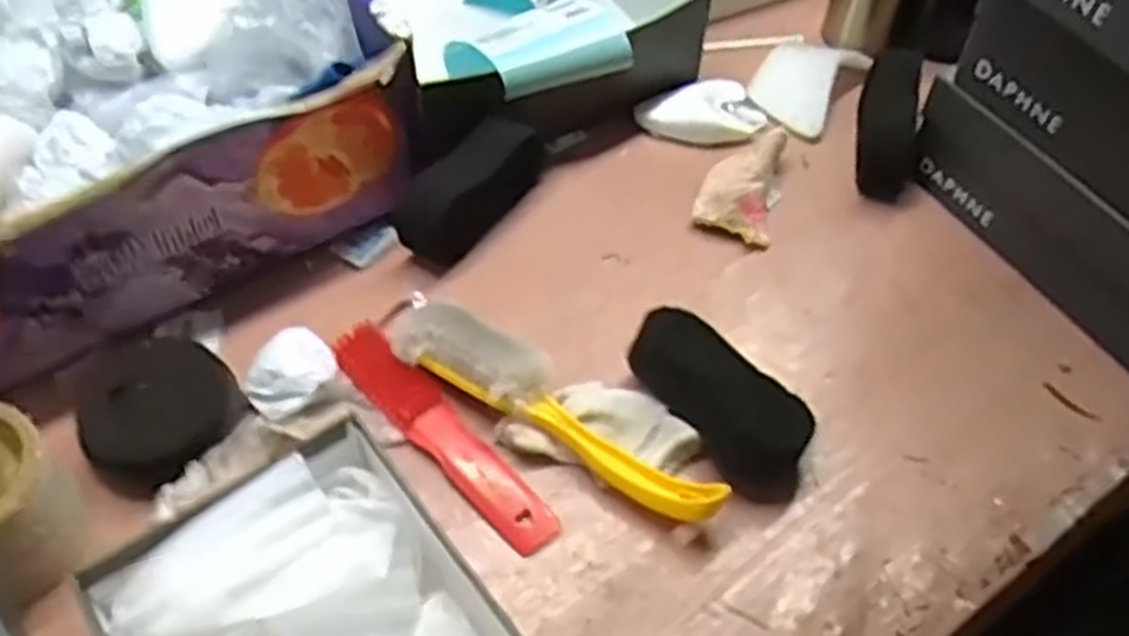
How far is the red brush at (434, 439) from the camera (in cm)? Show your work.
Edges: (345, 333), (549, 543)
Physical span across the view ≈ 18.4 cm
Apparent span = √((549 - 345)² + (543 - 333)²) = 293 px
Focal length ≈ 950 px
Depth = focal length · physical span / apparent span = 950 · 18.4 / 293 = 59.7 cm
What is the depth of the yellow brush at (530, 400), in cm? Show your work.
Edges: (402, 313), (719, 508)
Physical span across the view ≈ 23.0 cm
Apparent span = √((719 - 402)² + (508 - 313)²) = 372 px
Depth = focal length · physical span / apparent span = 950 · 23.0 / 372 = 58.7 cm
